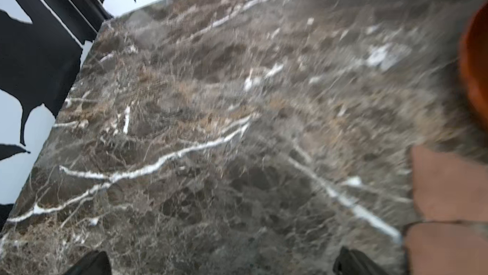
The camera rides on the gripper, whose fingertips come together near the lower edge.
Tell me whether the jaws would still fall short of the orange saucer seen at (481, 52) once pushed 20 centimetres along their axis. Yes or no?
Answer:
No
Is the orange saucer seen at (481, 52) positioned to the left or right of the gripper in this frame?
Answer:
The answer is right.
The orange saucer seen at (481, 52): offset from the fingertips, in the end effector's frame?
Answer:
Move 17.2 centimetres right, 5.6 centimetres up and 10.0 centimetres forward.
